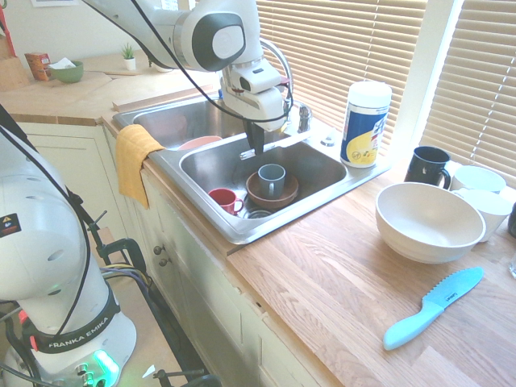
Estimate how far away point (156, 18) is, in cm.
53.2
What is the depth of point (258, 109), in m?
0.620
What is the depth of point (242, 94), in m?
0.659
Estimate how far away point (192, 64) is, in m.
0.526
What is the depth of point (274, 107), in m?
0.596
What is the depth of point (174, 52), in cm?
52.5
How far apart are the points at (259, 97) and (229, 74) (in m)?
0.080
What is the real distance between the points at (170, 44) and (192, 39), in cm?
5.4
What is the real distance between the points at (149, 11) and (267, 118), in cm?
26.2
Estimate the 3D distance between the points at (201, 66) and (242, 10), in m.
0.120
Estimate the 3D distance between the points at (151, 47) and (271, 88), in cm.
22.0
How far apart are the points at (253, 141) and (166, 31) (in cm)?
29.6
